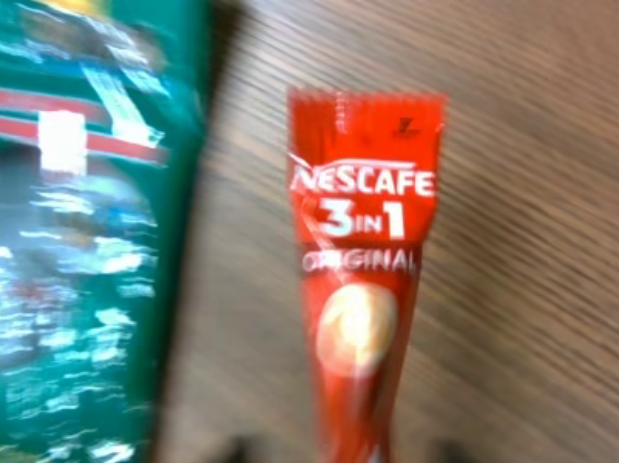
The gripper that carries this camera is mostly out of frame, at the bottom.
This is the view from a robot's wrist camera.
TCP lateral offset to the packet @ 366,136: 0.004 metres right
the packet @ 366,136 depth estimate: 0.101 metres
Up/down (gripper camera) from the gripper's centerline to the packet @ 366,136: up
